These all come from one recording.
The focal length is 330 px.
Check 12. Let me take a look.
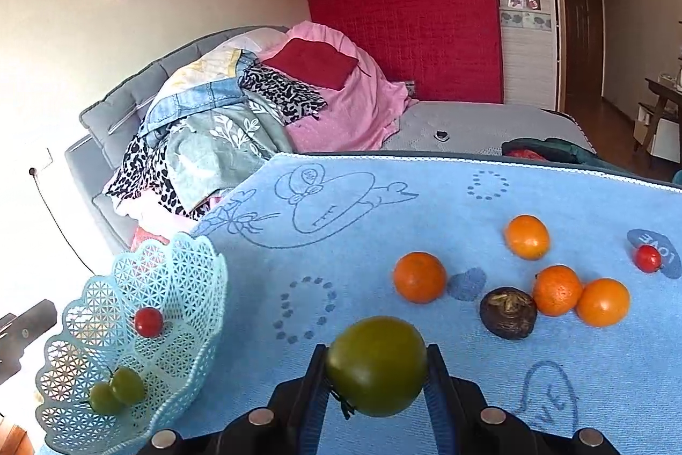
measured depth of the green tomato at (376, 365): 9.6 cm.
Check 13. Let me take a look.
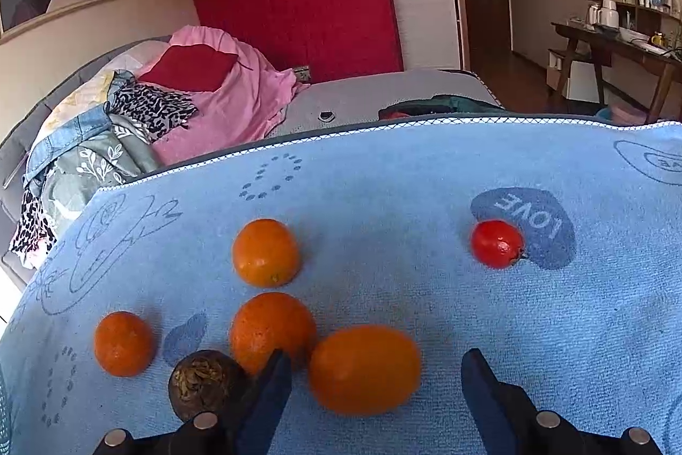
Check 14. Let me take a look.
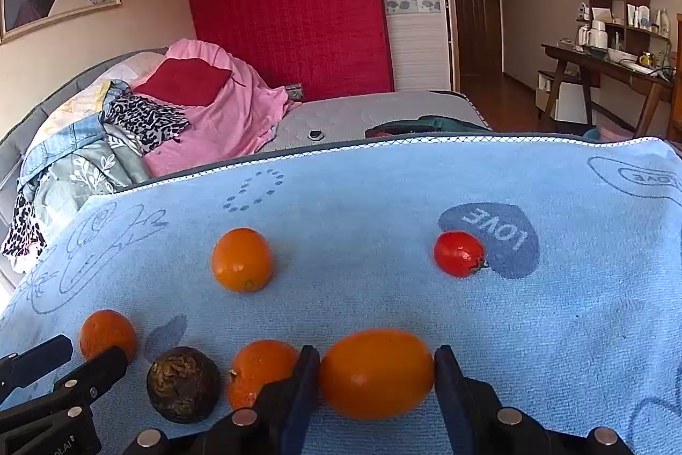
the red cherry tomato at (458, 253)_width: 2.7 cm.
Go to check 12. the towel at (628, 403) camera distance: 15.7 cm.
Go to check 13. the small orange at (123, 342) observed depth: 13.7 cm.
